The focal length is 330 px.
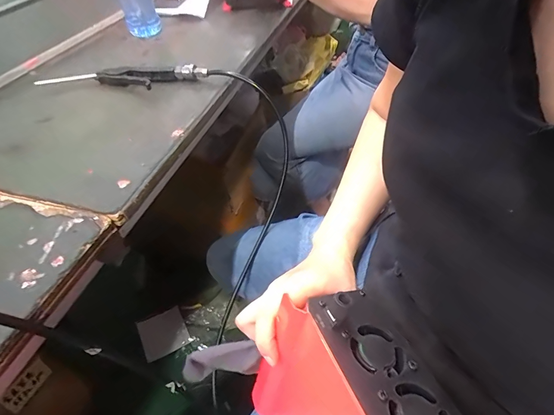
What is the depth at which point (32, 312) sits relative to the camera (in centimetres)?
26.8

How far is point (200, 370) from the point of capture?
0.325 metres

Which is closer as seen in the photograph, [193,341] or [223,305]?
[193,341]

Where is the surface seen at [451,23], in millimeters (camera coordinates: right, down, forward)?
(104, -110, 198)

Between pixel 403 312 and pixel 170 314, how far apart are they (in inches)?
34.70

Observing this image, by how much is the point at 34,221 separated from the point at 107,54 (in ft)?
1.455

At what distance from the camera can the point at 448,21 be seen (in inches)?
7.86

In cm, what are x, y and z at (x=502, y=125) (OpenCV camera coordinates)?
(11.4, -4.1, 16.8)

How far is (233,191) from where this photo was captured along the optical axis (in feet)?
3.077

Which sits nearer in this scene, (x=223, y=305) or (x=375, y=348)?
(x=375, y=348)

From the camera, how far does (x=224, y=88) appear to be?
0.527 meters

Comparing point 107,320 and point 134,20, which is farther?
point 107,320

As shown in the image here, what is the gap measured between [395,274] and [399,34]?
20.4 centimetres

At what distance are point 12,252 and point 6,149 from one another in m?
0.211

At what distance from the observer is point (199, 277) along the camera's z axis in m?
1.079

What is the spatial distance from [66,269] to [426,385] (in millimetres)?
301

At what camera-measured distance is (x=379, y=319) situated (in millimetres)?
273

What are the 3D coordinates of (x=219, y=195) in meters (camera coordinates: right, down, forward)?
(-0.153, -0.032, 0.887)

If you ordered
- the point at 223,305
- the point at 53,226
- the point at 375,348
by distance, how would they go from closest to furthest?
the point at 375,348 → the point at 53,226 → the point at 223,305

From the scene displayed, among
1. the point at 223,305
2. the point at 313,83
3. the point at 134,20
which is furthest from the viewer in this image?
the point at 313,83

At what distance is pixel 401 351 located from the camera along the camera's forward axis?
0.226m

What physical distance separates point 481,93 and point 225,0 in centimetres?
76.3

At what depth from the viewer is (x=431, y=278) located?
0.234 m
